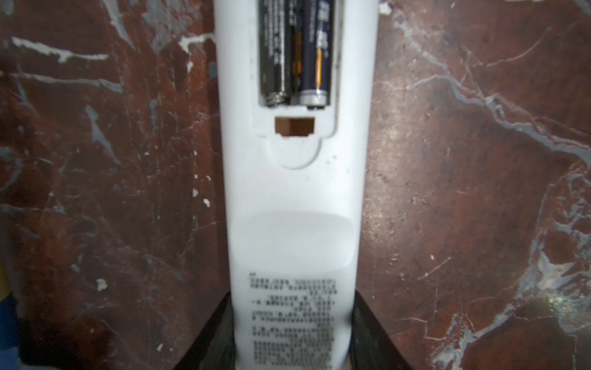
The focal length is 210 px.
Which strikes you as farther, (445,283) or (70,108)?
(445,283)

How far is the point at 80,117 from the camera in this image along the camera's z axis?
0.080 meters

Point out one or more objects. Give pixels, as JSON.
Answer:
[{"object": "remote", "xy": [292, 198]}]

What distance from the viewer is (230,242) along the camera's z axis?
7.1 centimetres

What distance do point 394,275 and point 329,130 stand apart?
7.9 centimetres

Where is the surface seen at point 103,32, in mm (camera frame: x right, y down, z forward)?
(-68, -50, 74)

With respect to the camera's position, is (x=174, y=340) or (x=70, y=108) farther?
(x=174, y=340)

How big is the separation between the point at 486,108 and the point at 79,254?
0.186m

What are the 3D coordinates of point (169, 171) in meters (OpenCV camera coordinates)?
(-0.052, -0.005, 0.086)

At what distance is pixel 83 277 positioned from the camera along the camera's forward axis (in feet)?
0.319

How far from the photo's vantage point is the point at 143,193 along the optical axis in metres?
0.088

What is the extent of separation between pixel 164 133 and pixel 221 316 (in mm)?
69

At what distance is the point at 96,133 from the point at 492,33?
0.512ft

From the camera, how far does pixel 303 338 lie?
3.08 inches

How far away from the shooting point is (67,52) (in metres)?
0.075

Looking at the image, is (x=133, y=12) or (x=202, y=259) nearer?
(x=133, y=12)

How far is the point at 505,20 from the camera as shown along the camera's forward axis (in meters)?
0.076

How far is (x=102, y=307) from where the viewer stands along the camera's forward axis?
0.333ft
